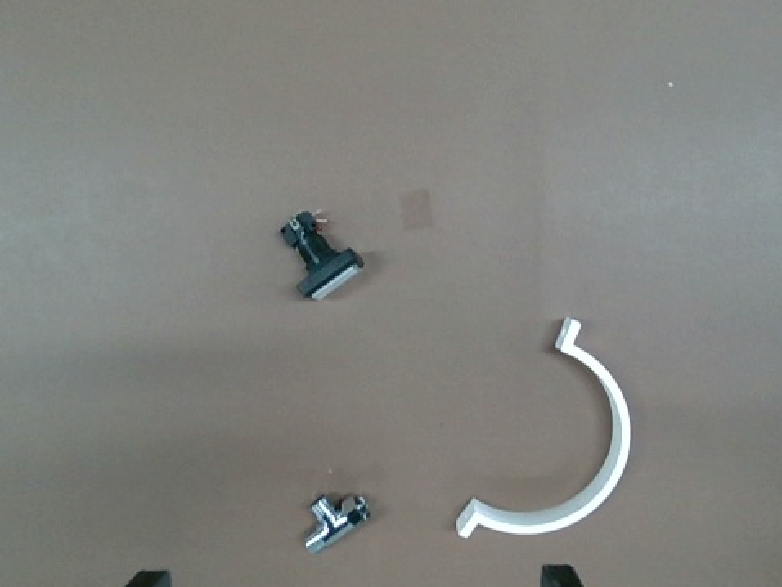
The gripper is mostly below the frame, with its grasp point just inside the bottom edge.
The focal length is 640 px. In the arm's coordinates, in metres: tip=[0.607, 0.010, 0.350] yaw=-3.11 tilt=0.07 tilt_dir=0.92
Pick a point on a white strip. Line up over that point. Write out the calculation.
White strip: at (522, 524)
Where the gripper would land: (405, 360)
Gap right in the image ≈ 0.094 m
Gap up in the image ≈ -0.133 m
Image right, in the arm's axes = (cos(yaw), sin(yaw)) = (cos(-3.11), sin(-3.11)) = (-1.000, -0.032)
Image up, in the arm's axes = (-sin(yaw), cos(yaw)) = (0.032, -1.000)
Move = gap right × image right + gap up × image up = 0.094 × (-1.000, -0.032) + (-0.133) × (0.032, -1.000) = (-0.098, 0.130) m
Goal = tip + move = (0.607, 0.010) + (-0.098, 0.130) = (0.509, 0.140) m
Length of the move = √((-0.098)² + 0.130²) = 0.163 m
Lined up before the move (within 0.02 m)? 0.163 ≥ 0.02, so no
